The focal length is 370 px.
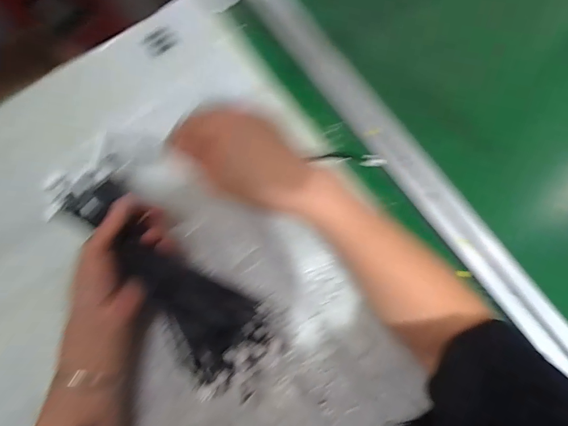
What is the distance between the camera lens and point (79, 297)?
349mm

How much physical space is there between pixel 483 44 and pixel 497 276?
1.109ft

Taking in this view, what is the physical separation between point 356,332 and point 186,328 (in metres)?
0.17

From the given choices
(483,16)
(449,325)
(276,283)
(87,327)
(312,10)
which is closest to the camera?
(449,325)

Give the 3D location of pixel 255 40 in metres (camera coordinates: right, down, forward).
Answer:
(-0.037, -0.241, 0.528)

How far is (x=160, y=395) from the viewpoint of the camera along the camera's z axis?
1.235ft

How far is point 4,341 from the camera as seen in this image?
41.5 centimetres

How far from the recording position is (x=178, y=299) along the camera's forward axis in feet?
1.27

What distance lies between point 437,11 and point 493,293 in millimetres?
380

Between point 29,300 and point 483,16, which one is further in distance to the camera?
point 483,16

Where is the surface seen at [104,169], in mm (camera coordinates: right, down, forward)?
(-185, -45, 410)

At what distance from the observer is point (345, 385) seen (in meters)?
0.36

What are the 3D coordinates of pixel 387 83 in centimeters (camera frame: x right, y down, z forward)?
(15.1, -18.8, 52.9)

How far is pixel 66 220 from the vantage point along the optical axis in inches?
15.09

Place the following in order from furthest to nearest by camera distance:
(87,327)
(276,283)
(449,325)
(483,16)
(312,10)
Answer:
1. (312,10)
2. (483,16)
3. (276,283)
4. (87,327)
5. (449,325)

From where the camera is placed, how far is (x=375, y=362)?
36.3cm

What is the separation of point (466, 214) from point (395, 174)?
0.09 m

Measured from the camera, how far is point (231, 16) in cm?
52.0

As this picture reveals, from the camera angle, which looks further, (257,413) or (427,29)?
(427,29)

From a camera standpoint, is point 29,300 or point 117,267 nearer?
point 117,267

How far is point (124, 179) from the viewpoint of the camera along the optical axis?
0.43m

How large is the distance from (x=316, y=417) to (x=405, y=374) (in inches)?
3.76

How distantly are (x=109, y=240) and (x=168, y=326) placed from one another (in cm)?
10.3
